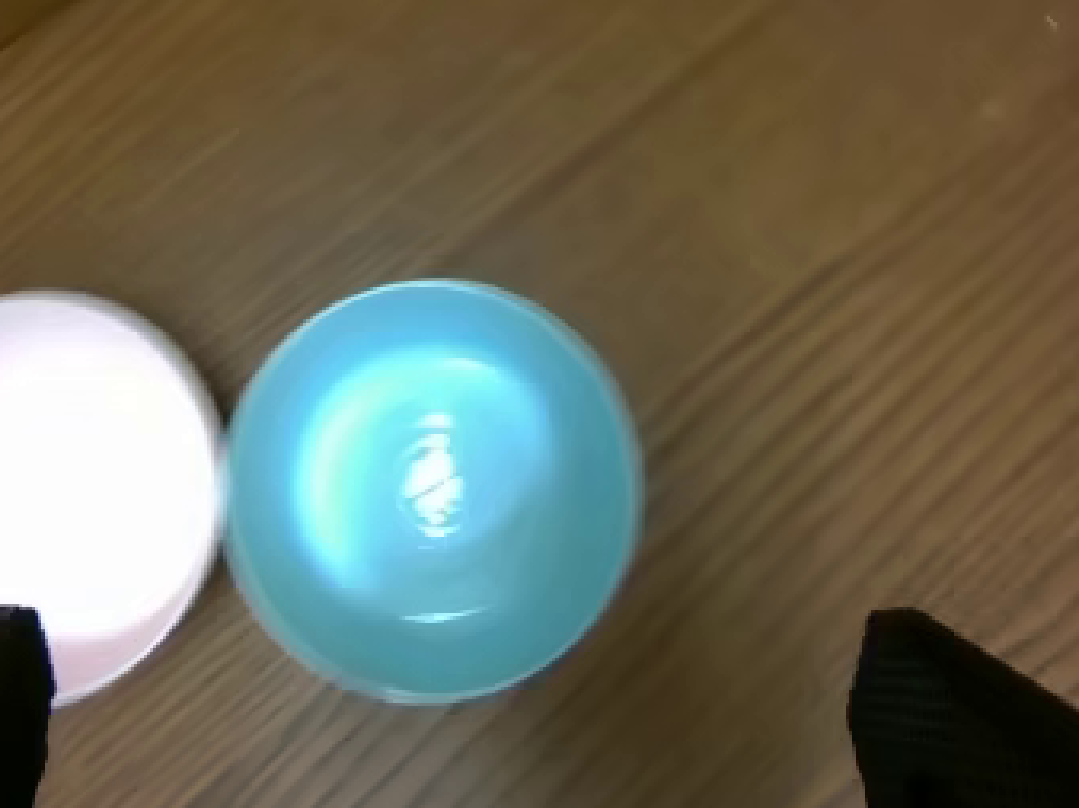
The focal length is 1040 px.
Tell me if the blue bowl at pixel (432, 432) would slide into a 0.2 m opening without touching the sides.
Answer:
Yes
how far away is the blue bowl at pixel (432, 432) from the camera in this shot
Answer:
About 0.346 m
